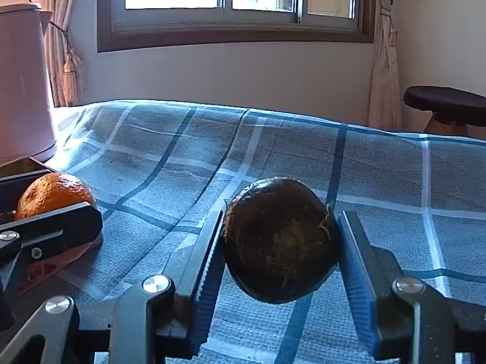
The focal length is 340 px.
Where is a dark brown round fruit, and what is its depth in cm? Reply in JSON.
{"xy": [281, 240], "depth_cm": 10.3}
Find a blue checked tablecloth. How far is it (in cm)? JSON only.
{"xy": [386, 183], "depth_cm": 36.2}
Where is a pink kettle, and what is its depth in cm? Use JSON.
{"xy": [5, 88], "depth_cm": 35.0}
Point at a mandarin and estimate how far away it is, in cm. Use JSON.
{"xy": [55, 193], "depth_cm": 13.0}
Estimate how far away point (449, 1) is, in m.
2.110
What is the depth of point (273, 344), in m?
0.178
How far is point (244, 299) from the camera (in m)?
0.216
